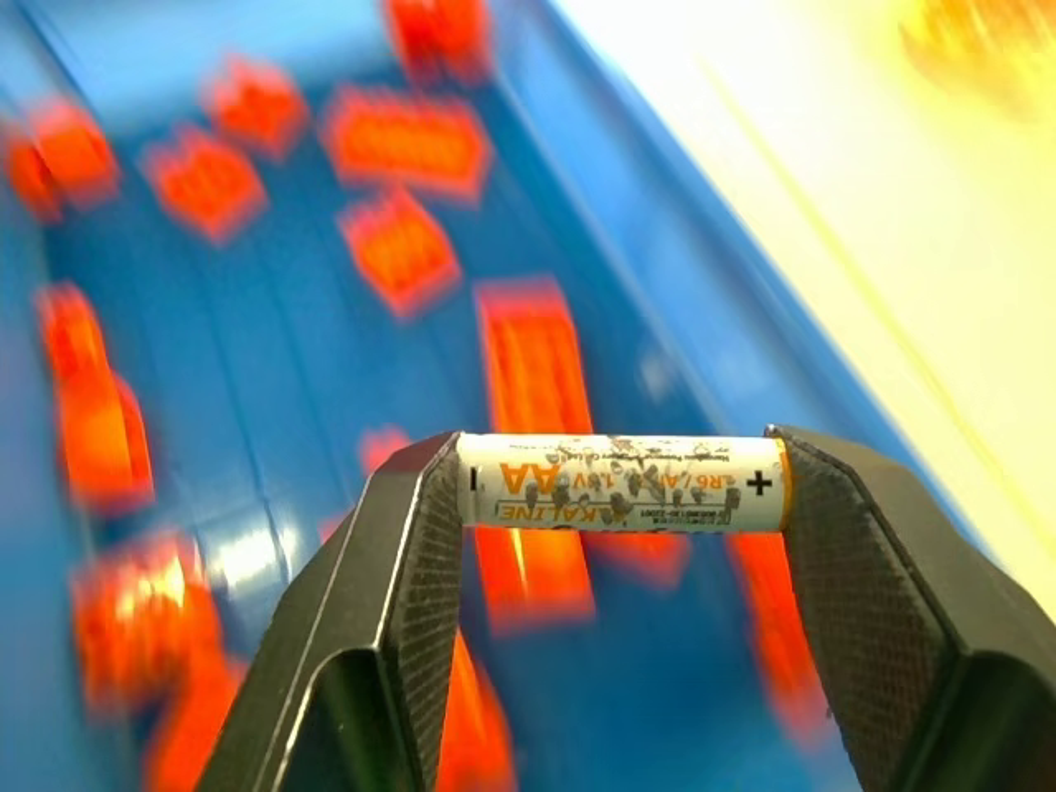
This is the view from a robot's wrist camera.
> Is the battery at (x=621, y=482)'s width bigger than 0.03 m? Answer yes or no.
No
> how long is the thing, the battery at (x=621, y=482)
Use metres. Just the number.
0.046
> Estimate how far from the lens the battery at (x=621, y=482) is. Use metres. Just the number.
0.092
